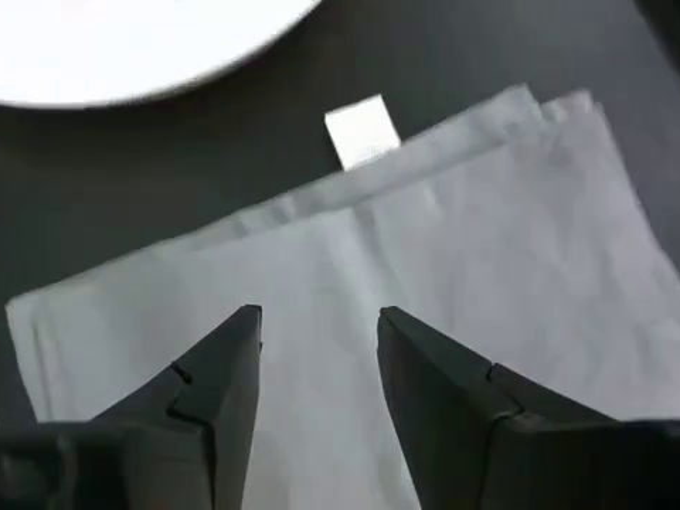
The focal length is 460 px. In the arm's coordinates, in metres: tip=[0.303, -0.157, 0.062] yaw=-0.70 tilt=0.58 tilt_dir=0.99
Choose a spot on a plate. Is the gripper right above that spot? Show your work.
Plate: pixel (34, 54)
Spot straight below the gripper: (328, 341)
Gap right in the picture ≈ -0.124 m
Gap up in the picture ≈ 0.121 m
Picture right, in the arm's axes = (cos(yaw), sin(yaw)) = (cos(-0.70), sin(-0.70)) = (0.765, -0.644)
Picture up, in the arm's axes = (-sin(yaw), cos(yaw)) = (0.644, 0.765)
Move = gap right · picture right + gap up · picture up = -0.124 · (0.765, -0.644) + 0.121 · (0.644, 0.765) = (-0.017, 0.172) m
Goal = tip + move = (0.303, -0.157) + (-0.017, 0.172) = (0.286, 0.015) m
Length of the move = √((-0.017)² + 0.172²) = 0.173 m
Lined up (within 0.02 m)? 0.173 ≥ 0.02, so no
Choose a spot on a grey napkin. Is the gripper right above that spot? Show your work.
Grey napkin: pixel (506, 247)
Spot straight below the gripper: (328, 341)
Gap right in the picture ≈ 0.071 m
Gap up in the picture ≈ 0.037 m
Picture right, in the arm's axes = (cos(yaw), sin(yaw)) = (cos(-0.70), sin(-0.70)) = (0.765, -0.644)
Picture up, in the arm's axes = (-sin(yaw), cos(yaw)) = (0.644, 0.765)
Move = gap right · picture right + gap up · picture up = 0.071 · (0.765, -0.644) + 0.037 · (0.644, 0.765) = (0.078, -0.017) m
Goal = tip + move = (0.303, -0.157) + (0.078, -0.017) = (0.381, -0.174) m
Length of the move = √(0.078² + (-0.017)²) = 0.080 m
Lined up (within 0.02 m)? 0.080 ≥ 0.02, so no
